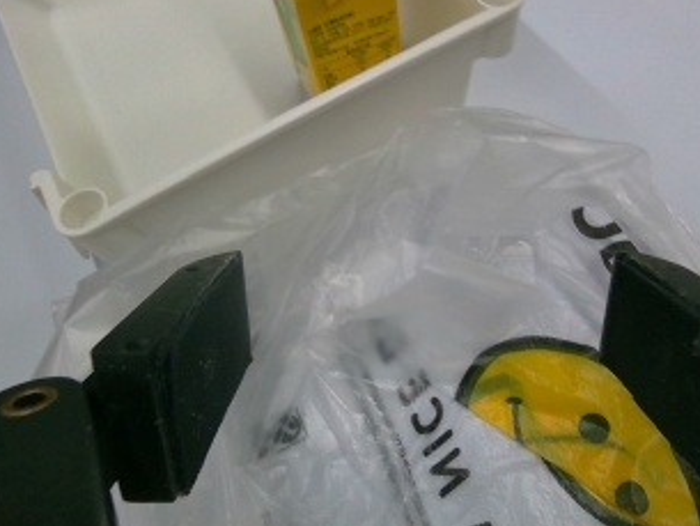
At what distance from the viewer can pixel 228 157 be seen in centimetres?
17.8

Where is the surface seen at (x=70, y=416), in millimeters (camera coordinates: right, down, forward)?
(-34, 19, 65)

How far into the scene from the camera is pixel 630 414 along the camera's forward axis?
7.28 inches

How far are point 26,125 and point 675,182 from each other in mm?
366

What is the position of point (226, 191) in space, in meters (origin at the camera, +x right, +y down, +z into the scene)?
(-0.045, -0.026, 0.188)

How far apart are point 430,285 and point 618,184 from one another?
8.6cm

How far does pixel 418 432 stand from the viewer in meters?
0.200

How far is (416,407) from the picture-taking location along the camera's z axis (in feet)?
0.670

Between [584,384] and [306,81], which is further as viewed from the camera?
[306,81]

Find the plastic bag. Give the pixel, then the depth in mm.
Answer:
(418, 336), 212 mm

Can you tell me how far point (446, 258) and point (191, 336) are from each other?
0.504 ft

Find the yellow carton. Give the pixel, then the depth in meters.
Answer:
[347, 33], 0.204 meters

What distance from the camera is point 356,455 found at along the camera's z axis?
20.0 cm

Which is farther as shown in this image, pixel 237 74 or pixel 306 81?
pixel 237 74

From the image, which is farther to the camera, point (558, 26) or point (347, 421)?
point (558, 26)

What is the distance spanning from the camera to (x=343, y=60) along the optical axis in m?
0.213

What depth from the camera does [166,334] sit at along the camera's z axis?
0.073 metres

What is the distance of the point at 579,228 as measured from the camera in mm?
219

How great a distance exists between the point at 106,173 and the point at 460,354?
0.691 ft
